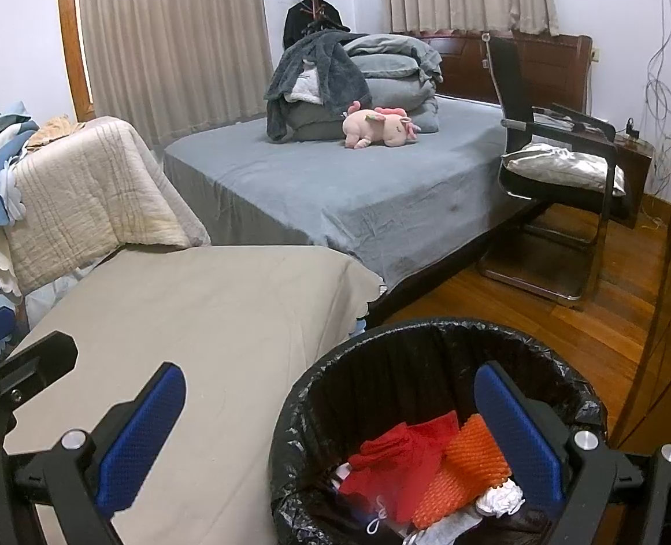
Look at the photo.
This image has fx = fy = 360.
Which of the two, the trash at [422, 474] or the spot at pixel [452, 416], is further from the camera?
The spot at pixel [452, 416] is the more distant one.
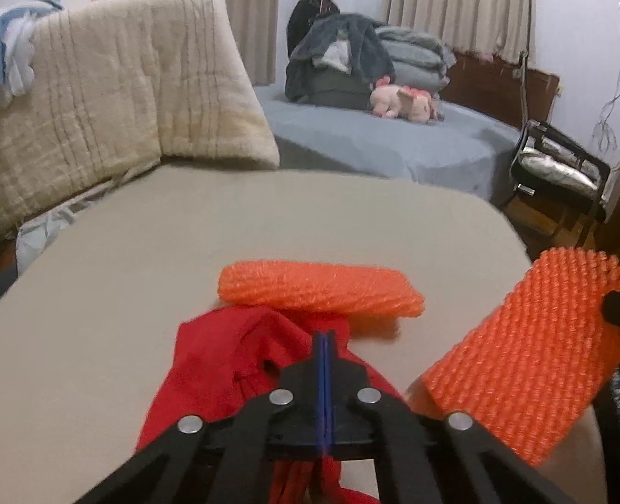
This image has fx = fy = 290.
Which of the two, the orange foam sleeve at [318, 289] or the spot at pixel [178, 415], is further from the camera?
The orange foam sleeve at [318, 289] is the more distant one.
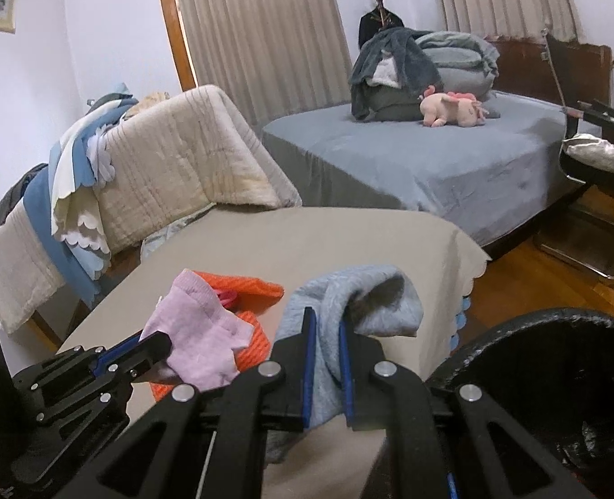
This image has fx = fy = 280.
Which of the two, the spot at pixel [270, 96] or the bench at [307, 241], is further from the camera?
The spot at pixel [270, 96] is the more distant one.
